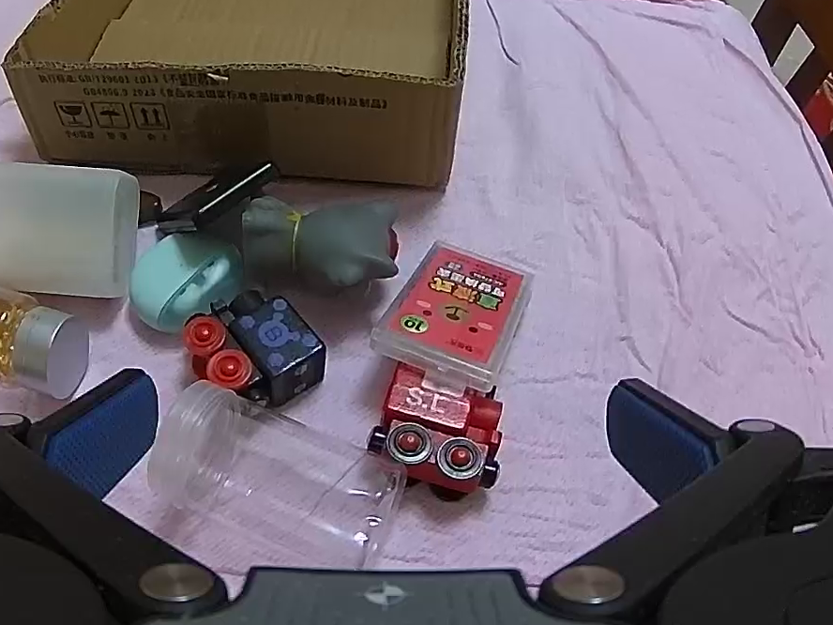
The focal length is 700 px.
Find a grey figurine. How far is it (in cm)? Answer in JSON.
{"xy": [338, 246], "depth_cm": 30.8}
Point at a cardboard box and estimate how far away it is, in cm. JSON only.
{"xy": [285, 25], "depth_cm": 46.5}
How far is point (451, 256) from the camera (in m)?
0.34
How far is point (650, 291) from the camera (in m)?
0.34
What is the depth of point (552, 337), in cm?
32.6
